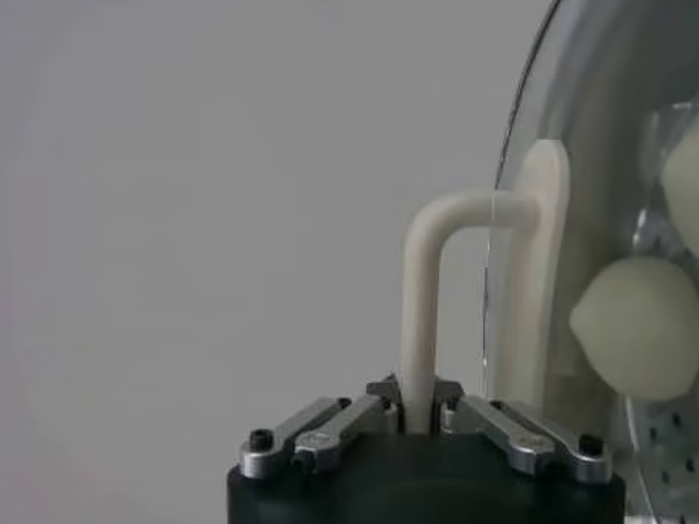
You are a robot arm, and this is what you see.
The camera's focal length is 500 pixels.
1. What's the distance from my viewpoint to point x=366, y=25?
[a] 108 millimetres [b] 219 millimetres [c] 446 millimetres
c
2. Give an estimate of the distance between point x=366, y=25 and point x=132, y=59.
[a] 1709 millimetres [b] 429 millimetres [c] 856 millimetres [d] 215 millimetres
d
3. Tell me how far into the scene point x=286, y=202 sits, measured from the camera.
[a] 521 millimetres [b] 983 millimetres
a
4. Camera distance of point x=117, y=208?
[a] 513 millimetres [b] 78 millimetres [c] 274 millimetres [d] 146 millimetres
a
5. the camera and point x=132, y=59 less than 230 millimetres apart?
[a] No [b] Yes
a
